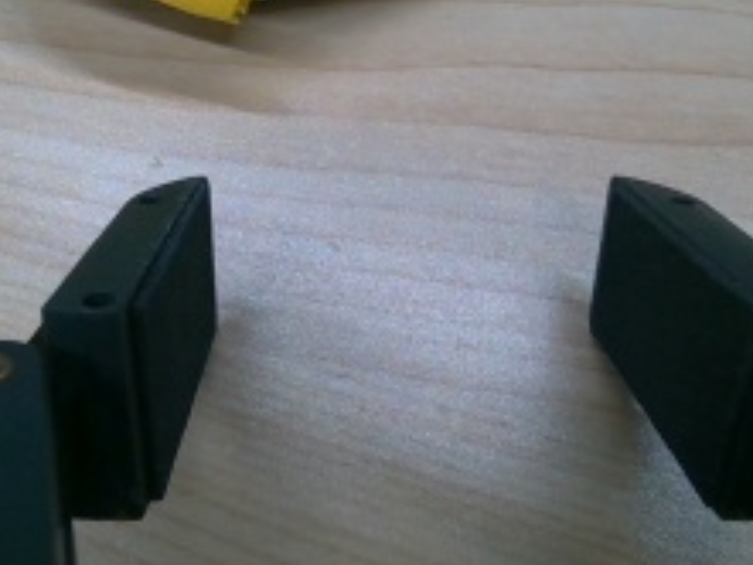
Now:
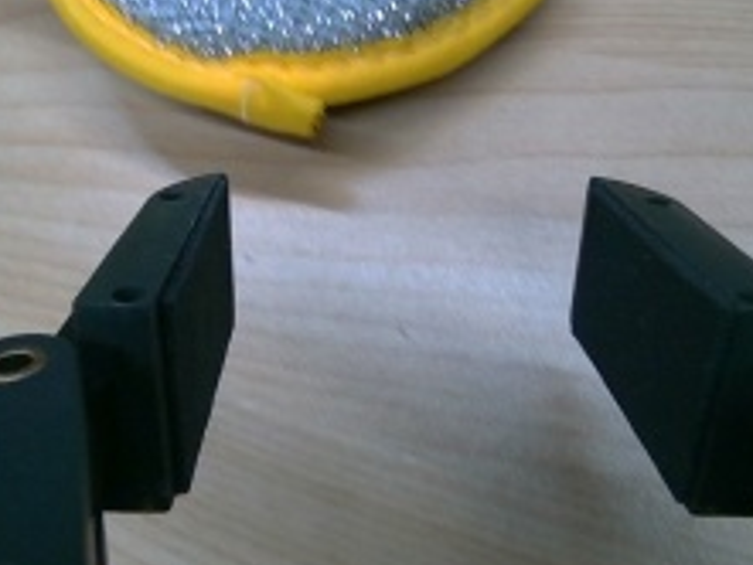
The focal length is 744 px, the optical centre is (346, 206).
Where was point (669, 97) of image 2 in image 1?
[624, 12]
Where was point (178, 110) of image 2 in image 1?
[81, 1]
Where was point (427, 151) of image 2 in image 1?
[365, 55]
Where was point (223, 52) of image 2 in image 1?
out of view
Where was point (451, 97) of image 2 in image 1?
[392, 1]
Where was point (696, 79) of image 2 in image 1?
out of view
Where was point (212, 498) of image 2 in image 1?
hidden
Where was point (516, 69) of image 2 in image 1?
out of view
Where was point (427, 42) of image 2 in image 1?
out of view
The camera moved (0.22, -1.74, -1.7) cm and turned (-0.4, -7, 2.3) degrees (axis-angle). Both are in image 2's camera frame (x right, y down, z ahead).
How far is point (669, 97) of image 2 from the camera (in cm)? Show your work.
In image 1: (624, 12)
Lens distortion: small
With the camera's turn undone = (624, 12) rotated by (0.4, 7, -2.3) degrees = (725, -18)
Parallax in y = -18 - 97 = -115 px
Pixels from centre = -18 - 206 = -224 px
Depth = (focal length · move down - pixels from centre · move ahead) / parallax = (744 · (-1.74) - (-224) · (-1.7)) / (-115) = (-1294.56 - 380.8) / (-115) = -1675.36 / (-115) = 14.6 cm
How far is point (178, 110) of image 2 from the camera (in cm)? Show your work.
In image 1: (81, 1)
Lens distortion: small
With the camera's turn undone = (81, 1) rotated by (0.4, 7, -2.3) degrees = (171, 11)
Parallax in y = 11 - 110 = -99 px
Pixels from centre = 11 - 206 = -195 px
Depth = (focal length · move down - pixels from centre · move ahead) / parallax = (744 · (-1.74) - (-195) · (-1.7)) / (-99) = (-1294.56 - 331.5) / (-99) = -1626.06 / (-99) = 16.4 cm
